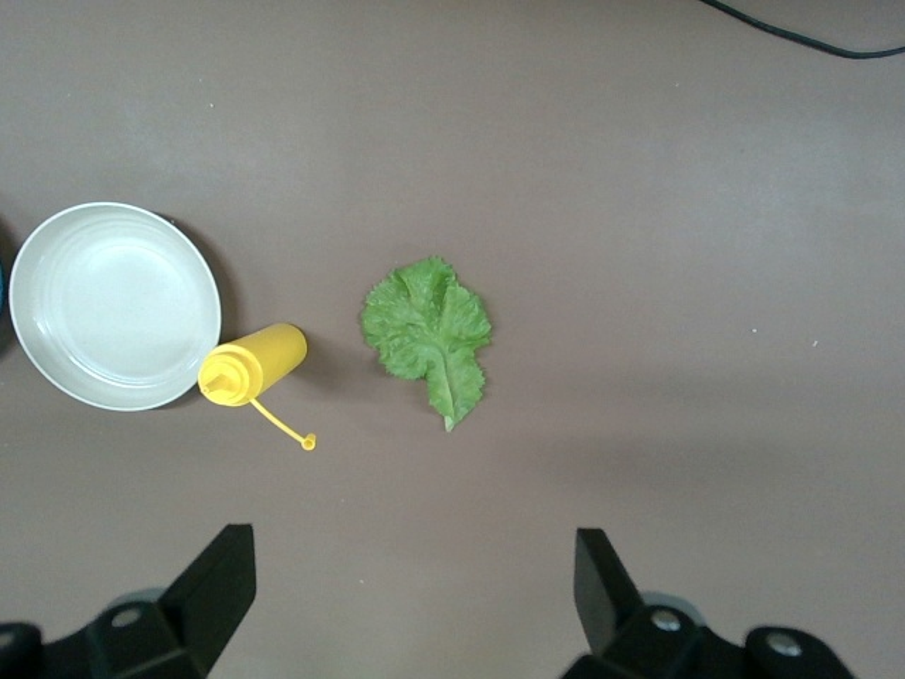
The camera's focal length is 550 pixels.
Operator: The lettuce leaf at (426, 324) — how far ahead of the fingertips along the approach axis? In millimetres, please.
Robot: About 370 millimetres.
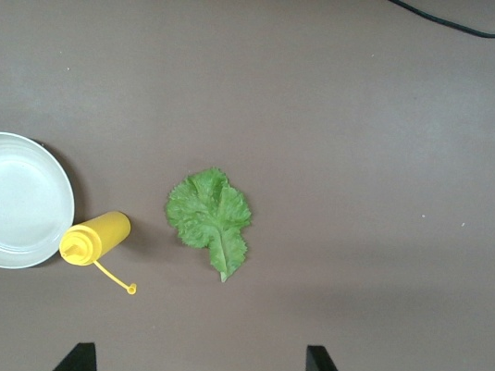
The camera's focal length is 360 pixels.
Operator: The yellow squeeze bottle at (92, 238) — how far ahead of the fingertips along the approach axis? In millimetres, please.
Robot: About 245 millimetres.
